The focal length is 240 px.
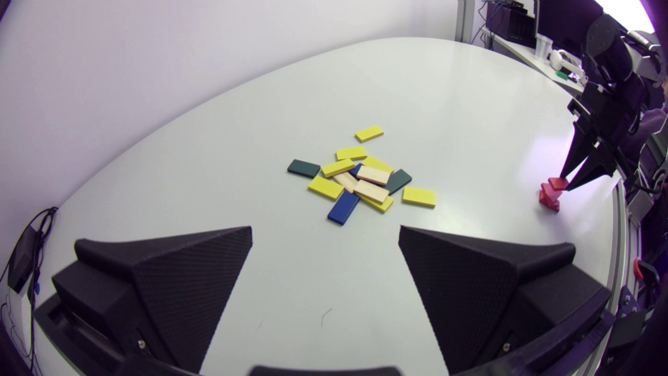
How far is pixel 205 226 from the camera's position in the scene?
278mm

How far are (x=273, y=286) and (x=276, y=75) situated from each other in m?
0.524

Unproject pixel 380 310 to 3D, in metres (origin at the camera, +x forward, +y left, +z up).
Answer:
(0.190, -0.053, -0.131)

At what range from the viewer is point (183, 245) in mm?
59

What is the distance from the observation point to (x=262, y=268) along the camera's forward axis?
23.5cm

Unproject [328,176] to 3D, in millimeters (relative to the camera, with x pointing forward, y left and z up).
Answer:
(310, -6, -7)

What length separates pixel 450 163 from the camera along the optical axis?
308 millimetres

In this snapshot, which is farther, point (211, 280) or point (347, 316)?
point (347, 316)

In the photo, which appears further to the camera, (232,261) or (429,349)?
(429,349)

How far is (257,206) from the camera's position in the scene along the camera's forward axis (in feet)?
0.969

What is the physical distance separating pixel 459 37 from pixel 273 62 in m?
0.780

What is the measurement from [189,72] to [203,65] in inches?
1.62

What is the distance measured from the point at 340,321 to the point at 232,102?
1.645 ft

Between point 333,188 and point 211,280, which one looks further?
point 333,188

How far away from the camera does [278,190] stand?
1.017 feet

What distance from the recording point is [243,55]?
560mm

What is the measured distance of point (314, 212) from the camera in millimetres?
279
